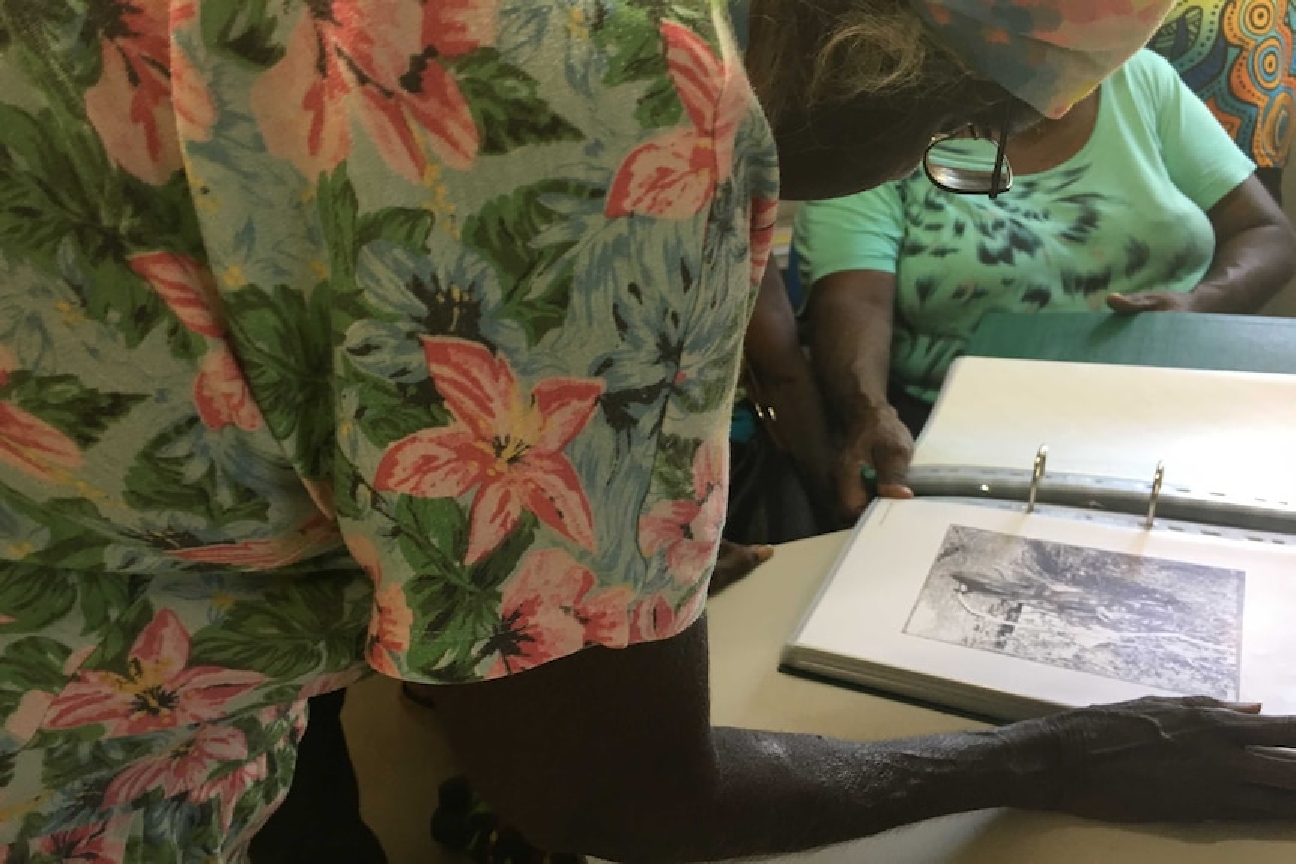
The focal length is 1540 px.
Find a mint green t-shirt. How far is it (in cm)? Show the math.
Location: (1039, 227)
Opposite edges: (809, 281), (1238, 151)
Span in pixels = sqrt((1238 - 809)^2 + (281 - 151)^2) = 448 px
Real span ≈ 49.1 cm
Depth = focal length * real span / span in pixels = 1540 * 49.1 / 448 = 168.8 cm
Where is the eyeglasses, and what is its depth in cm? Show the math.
Location: (970, 161)
Opposite edges: (926, 173), (1003, 152)
Span in pixels = sqrt((1003 - 926)^2 + (173 - 152)^2) = 80 px
Real span ≈ 5.8 cm
Depth = focal length * real span / span in pixels = 1540 * 5.8 / 80 = 111.7 cm
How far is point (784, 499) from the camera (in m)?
1.528
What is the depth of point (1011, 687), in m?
1.110
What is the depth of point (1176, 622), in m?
1.145
